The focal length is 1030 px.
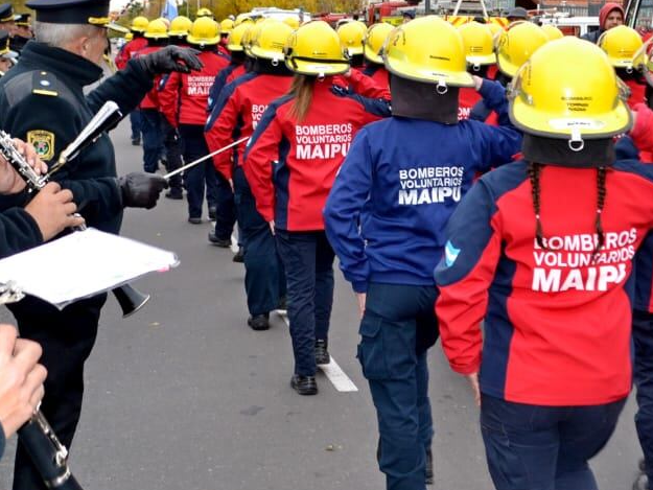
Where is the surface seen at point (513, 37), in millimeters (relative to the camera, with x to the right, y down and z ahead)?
(1406, -1562, 7583)

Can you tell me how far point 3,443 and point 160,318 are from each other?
625 centimetres

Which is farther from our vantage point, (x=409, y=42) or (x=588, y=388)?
(x=409, y=42)

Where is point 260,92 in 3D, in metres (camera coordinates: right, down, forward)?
(-0.49, -1.15, 7.68)

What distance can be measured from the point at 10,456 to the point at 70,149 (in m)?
2.07

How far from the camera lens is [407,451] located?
14.2 feet

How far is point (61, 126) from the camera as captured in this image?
4256 millimetres

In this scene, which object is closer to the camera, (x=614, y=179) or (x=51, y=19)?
(x=614, y=179)

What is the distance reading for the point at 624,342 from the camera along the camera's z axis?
3.45 metres

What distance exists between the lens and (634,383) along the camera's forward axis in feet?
17.2

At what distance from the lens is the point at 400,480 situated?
172 inches

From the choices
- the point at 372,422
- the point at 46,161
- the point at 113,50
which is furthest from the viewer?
the point at 113,50

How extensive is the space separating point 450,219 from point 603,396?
0.78 meters

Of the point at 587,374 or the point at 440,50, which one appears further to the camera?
the point at 440,50

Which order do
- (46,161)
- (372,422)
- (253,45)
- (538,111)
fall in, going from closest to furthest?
(538,111)
(46,161)
(372,422)
(253,45)

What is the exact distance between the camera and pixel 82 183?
13.5ft

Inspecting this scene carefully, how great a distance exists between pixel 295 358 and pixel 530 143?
348cm

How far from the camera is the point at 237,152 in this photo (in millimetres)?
8017

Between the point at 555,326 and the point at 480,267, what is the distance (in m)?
0.31

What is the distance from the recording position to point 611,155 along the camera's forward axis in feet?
10.8

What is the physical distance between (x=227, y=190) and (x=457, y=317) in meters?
6.93

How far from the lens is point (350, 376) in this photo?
21.7 feet

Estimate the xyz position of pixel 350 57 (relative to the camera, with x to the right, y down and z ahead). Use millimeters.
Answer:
(220, -1687, 9164)
